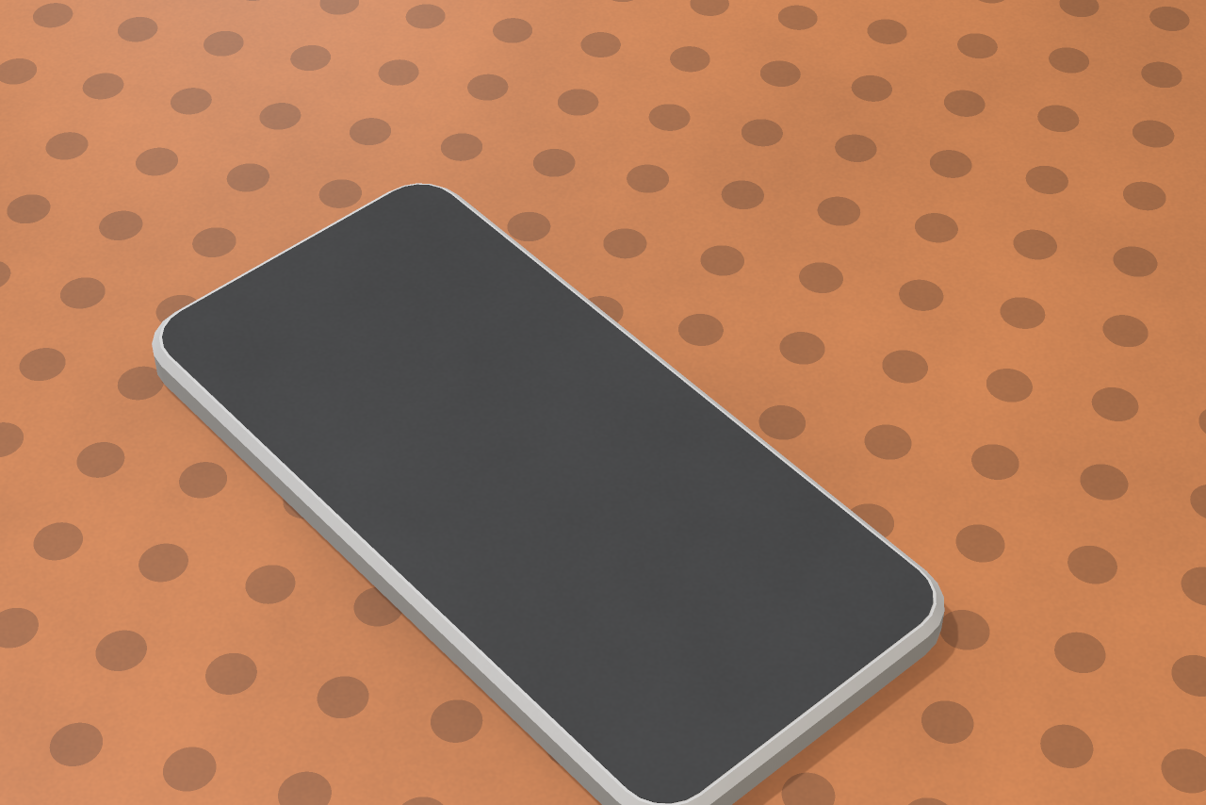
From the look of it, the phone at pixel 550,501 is 41.1 cm from the camera.
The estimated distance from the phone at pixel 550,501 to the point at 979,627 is 7.6 cm.
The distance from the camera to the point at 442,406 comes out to 42.6 cm.
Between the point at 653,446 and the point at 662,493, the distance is 1.1 cm.
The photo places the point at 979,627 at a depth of 40.3 cm.
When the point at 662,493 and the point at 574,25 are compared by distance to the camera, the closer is the point at 662,493.
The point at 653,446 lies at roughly 42.0 cm from the camera.
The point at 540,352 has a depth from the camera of 43.5 cm.
